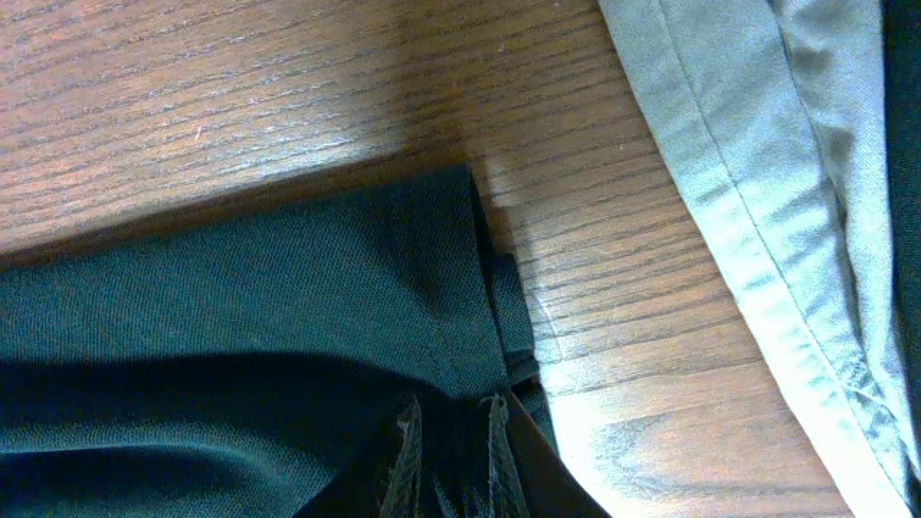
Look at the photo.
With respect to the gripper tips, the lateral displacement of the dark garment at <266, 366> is 2.2 inches to the left.
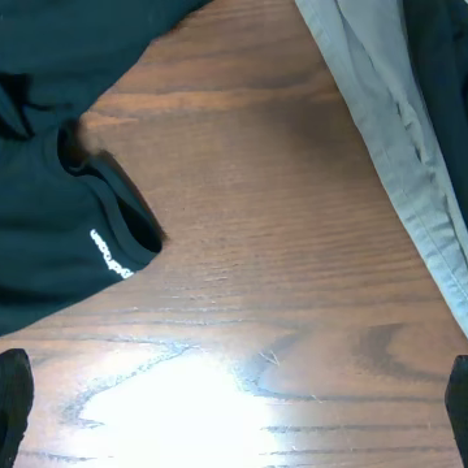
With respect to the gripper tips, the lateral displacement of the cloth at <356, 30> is 3.5 inches to the right.
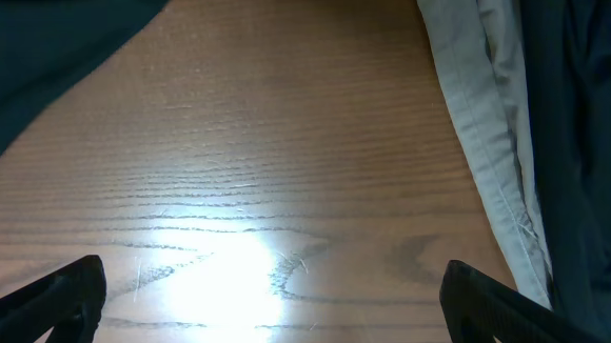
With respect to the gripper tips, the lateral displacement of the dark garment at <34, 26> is 6.0 inches to the left.
